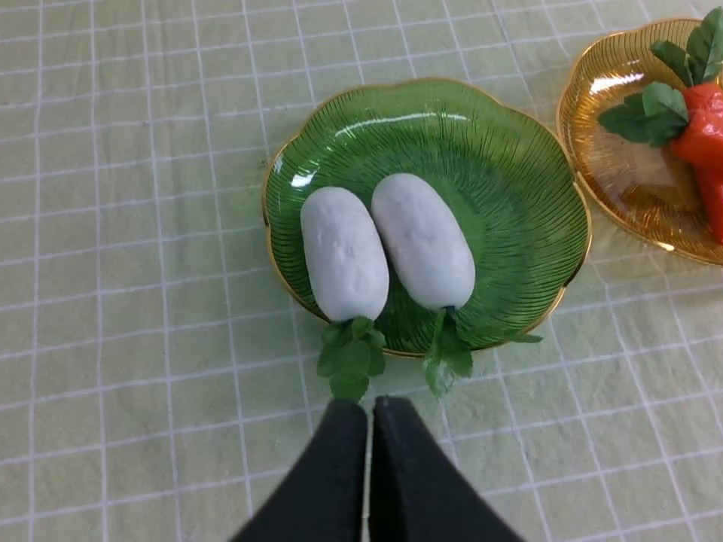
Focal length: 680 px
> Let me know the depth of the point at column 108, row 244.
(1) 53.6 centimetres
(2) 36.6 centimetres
(1) 53.6 centimetres
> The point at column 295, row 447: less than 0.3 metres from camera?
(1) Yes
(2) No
(2) No
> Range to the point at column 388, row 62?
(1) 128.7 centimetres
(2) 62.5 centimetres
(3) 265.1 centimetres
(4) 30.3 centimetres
(2) 62.5 centimetres
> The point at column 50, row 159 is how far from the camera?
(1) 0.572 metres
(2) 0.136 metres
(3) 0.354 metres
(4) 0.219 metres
(1) 0.572 metres
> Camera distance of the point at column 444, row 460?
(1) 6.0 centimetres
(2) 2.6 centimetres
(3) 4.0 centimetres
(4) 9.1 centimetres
(4) 9.1 centimetres
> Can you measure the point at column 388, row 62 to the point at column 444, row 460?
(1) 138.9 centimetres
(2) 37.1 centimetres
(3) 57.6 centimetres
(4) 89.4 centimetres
(3) 57.6 centimetres
